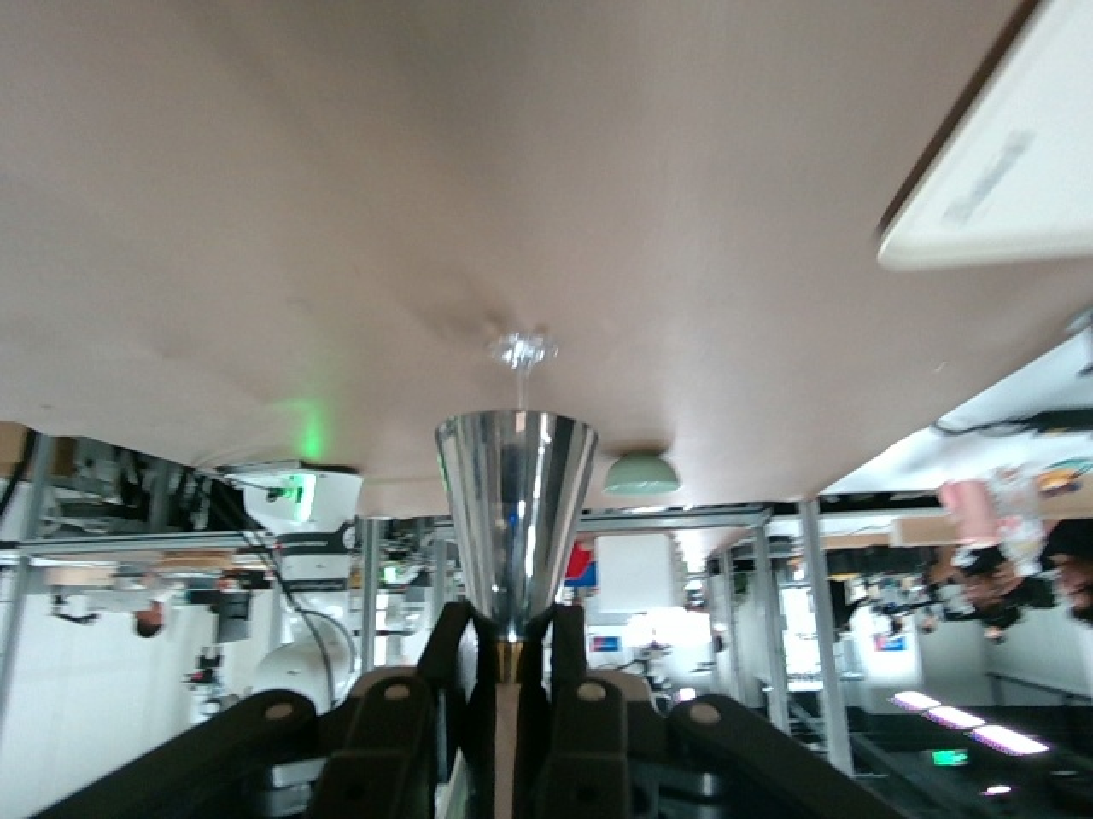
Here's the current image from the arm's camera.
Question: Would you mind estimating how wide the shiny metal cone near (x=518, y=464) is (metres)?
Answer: 0.027 m.

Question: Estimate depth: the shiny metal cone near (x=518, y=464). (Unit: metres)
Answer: 0.138 m.

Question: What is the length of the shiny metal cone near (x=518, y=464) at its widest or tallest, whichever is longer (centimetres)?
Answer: 4.4 cm.

